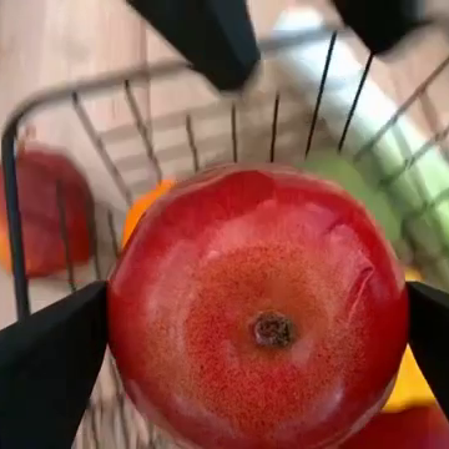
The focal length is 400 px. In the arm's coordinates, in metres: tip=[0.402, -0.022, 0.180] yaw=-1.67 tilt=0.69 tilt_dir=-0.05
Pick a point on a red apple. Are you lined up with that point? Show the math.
Red apple: pixel (257, 317)
Spot straight below the gripper: (261, 295)
Gap right in the picture ≈ -0.003 m
Gap up in the picture ≈ -0.009 m
Picture right, in the arm's axes = (cos(yaw), sin(yaw)) = (cos(-1.67), sin(-1.67)) = (-0.099, -0.995)
Picture up, in the arm's axes = (-sin(yaw), cos(yaw)) = (0.995, -0.099)
Move = gap right × picture right + gap up × picture up = -0.003 × (-0.099, -0.995) + (-0.009) × (0.995, -0.099) = (-0.009, 0.004) m
New position = tip + move = (0.402, -0.022) + (-0.009, 0.004) = (0.393, -0.018) m
Length of the move = √((-0.009)² + 0.004²) = 0.010 m
Lined up (within 0.02 m)? 0.010 < 0.02, so yes
